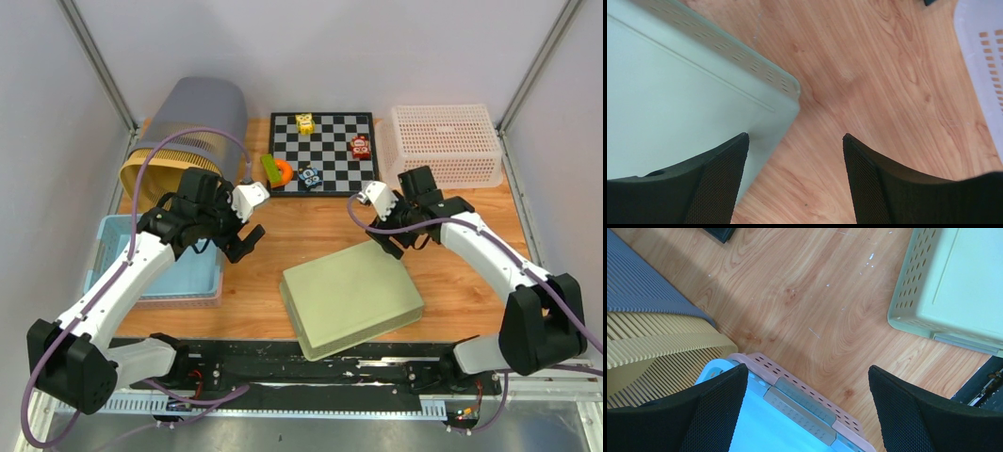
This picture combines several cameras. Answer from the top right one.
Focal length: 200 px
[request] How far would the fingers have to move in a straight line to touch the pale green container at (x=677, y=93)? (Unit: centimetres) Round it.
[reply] Distance is 9 cm.
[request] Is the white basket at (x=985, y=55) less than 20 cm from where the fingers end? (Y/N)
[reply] N
